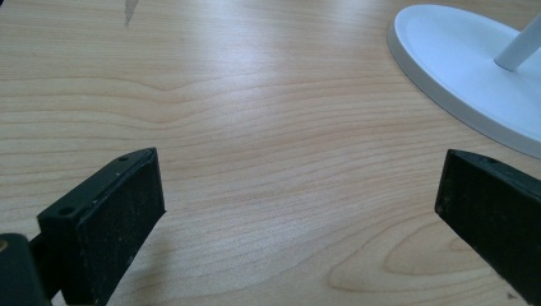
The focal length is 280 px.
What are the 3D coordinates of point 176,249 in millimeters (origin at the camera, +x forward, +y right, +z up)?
(106, -36, -37)

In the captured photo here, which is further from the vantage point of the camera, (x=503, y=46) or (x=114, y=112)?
(x=503, y=46)

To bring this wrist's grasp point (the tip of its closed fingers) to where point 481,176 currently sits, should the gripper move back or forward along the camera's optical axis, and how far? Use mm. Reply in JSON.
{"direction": "back", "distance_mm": 40}

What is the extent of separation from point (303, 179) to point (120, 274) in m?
0.09

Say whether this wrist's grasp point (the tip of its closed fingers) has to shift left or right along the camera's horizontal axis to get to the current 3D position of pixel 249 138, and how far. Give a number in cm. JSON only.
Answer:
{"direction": "left", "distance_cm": 2.1}

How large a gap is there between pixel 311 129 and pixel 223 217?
0.07m

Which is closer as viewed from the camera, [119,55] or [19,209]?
[19,209]

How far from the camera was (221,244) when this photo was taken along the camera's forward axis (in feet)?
0.36

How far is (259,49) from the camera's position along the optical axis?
7.84 inches

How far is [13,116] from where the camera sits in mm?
126

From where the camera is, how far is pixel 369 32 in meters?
0.25

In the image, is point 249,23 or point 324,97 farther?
point 249,23

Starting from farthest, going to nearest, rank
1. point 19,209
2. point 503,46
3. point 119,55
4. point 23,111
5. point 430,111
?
point 503,46, point 430,111, point 119,55, point 23,111, point 19,209

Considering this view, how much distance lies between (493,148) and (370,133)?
0.09 metres

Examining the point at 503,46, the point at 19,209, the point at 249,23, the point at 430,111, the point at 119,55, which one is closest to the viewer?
the point at 19,209

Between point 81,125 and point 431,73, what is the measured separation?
0.757 feet

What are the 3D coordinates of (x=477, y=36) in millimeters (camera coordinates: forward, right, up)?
(279, 210, 119)

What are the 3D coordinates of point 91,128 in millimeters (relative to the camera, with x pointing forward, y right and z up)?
(131, -85, 12)

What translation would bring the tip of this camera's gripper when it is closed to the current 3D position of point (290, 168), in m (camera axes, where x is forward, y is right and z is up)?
(0.028, 0.000, -0.006)

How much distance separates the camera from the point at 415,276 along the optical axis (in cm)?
11.8

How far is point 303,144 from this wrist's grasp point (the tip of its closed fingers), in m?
0.04

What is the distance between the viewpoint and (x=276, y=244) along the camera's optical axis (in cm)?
11.5

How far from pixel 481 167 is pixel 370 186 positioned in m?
0.07

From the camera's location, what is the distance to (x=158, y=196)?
8.4cm

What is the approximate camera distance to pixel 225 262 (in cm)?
10.6

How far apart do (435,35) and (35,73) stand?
12.15 inches

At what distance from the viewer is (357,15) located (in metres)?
0.27
